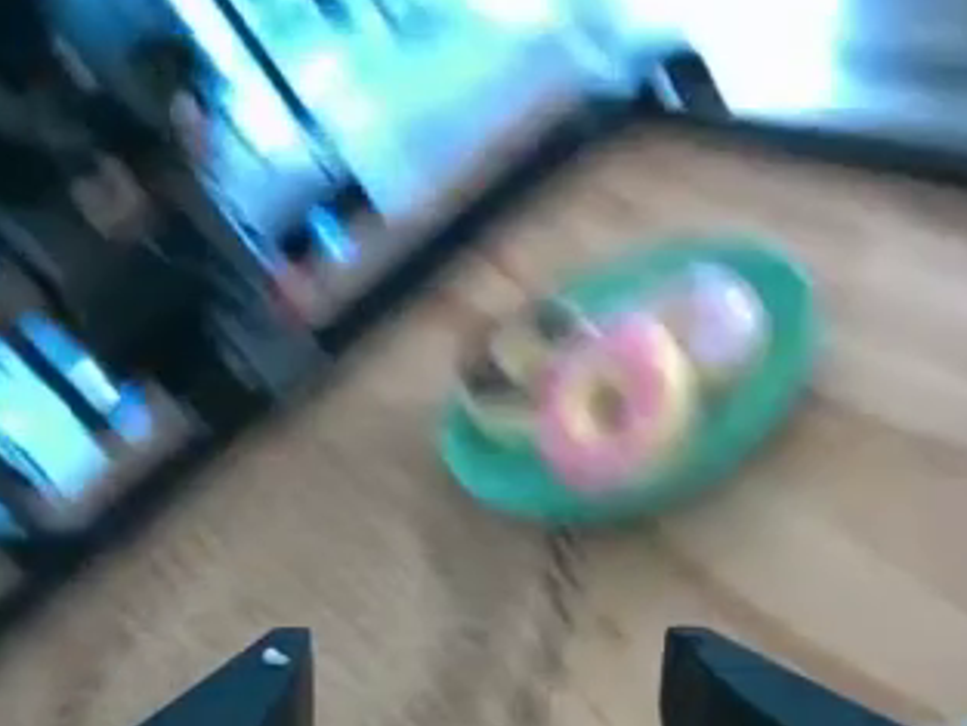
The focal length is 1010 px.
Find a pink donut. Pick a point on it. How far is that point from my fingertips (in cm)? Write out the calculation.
Where the fingertips would meet: at (510, 685), depth ≈ 10.9 cm
Pink donut: at (619, 396), depth ≈ 47.5 cm
Forward = object depth − fingertip depth = 47.5 − 10.9 = 36.6 cm
Right of the fingertips ≈ 8.7 cm
Down from the fingertips ≈ -7.3 cm
Distance = √(forward² + right² + down²) = √(36.6² + 8.7² + (-7.3)²) = 38.3 cm
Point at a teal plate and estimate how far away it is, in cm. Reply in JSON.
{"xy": [502, 474], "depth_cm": 51.9}
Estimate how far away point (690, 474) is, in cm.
44.8
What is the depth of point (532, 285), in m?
0.673
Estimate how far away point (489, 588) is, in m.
0.496
